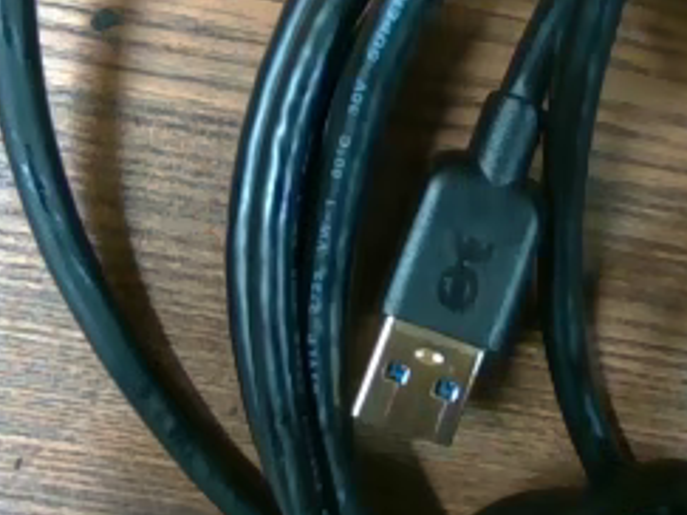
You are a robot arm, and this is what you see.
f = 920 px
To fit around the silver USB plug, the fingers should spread 0.012 m.
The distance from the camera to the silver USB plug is 0.104 m.
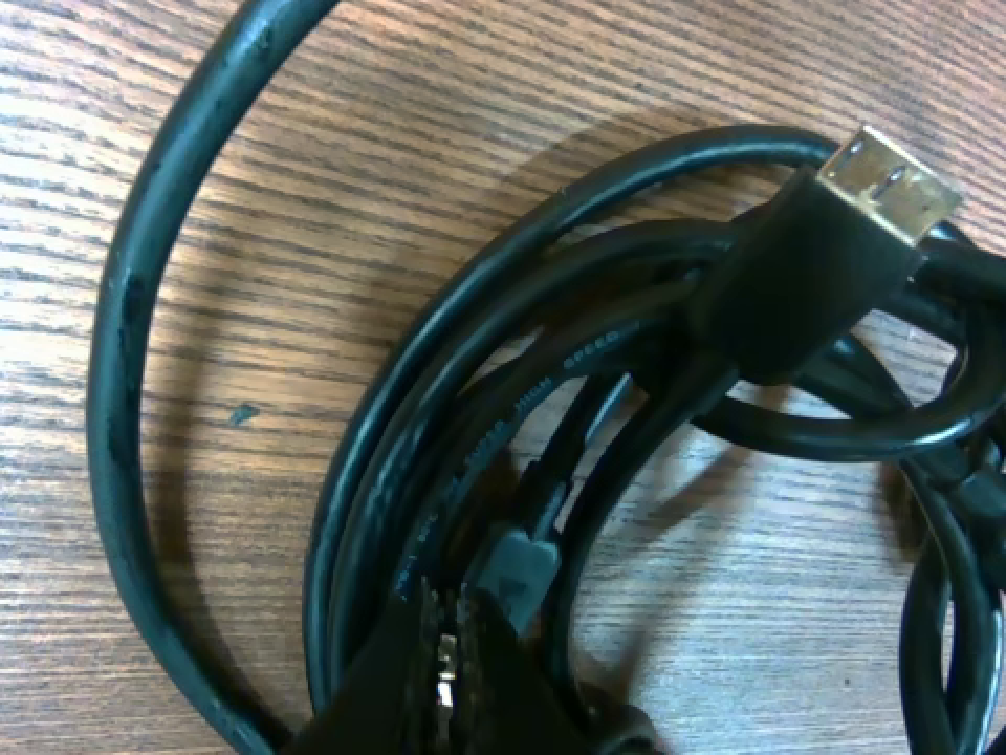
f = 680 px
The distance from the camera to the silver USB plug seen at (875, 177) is 0.067 m.
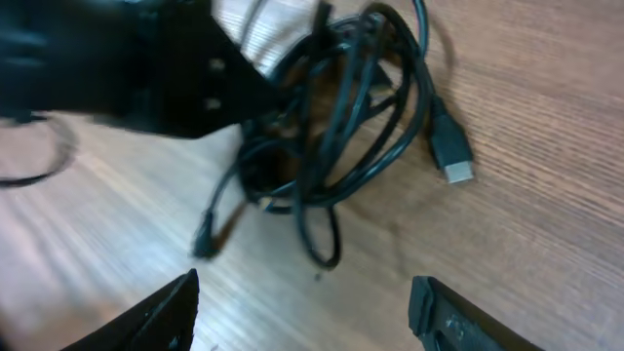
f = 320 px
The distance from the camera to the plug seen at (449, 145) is 0.184 m.
